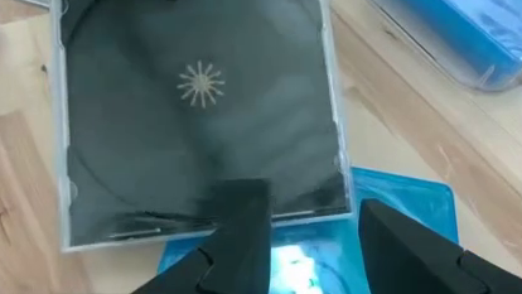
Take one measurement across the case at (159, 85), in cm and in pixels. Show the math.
Physical size ≈ 12.1 cm
Opposite edges: (54, 92), (335, 75)
Apparent size = √((335 − 54)² + (92 − 75)²) = 282 px
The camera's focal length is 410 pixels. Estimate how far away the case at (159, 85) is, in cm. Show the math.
Depth = focal length × physical size / apparent size = 410 × 12.1 / 282 = 17.6 cm
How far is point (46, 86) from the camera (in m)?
0.23
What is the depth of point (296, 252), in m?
0.18
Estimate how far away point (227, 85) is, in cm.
18.4
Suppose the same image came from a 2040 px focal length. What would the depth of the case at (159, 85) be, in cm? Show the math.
Depth = focal length × physical size / apparent size = 2040 × 12.1 / 282 = 87.5 cm
